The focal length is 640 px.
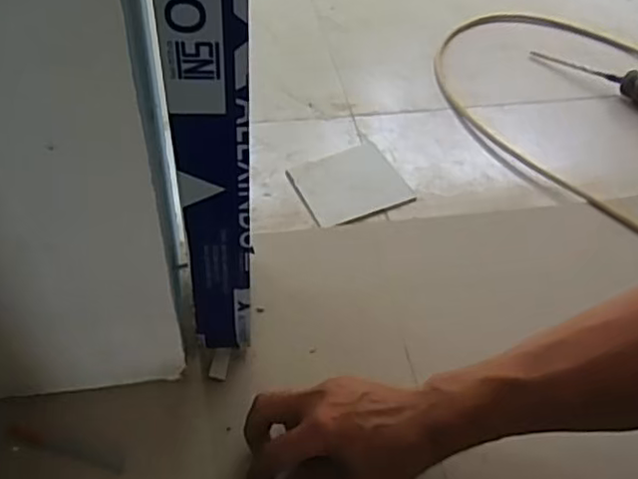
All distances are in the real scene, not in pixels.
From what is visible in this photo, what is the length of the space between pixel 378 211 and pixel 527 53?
1.272 ft

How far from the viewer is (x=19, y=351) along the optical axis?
46.7cm

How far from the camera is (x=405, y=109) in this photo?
0.80 meters

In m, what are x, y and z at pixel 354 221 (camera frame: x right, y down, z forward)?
(0.036, -0.019, 0.668)

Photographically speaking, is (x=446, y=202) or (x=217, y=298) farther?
(x=446, y=202)

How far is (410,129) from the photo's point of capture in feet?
2.56

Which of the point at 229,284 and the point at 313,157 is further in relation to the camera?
the point at 313,157

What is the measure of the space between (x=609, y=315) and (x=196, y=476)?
316 mm

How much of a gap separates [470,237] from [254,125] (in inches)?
11.07

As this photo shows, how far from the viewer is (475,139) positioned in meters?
0.78

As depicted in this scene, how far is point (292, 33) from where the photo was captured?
895 mm

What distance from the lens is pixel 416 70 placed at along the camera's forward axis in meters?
0.85

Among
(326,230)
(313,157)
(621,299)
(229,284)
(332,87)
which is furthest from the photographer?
(332,87)

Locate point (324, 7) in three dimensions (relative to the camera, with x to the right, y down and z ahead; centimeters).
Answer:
(0.8, -35.1, 95.4)

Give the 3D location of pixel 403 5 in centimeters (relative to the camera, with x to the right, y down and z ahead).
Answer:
(12.9, -36.0, 98.0)

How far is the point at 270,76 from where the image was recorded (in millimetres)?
807

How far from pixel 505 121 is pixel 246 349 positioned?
45.5 cm

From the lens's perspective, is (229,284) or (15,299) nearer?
(15,299)

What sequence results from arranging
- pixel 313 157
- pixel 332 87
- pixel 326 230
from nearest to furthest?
pixel 326 230
pixel 313 157
pixel 332 87

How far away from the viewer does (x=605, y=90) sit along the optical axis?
848 millimetres

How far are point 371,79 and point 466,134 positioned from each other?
146 millimetres

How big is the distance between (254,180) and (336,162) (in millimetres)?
99

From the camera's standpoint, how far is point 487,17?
95.3 cm
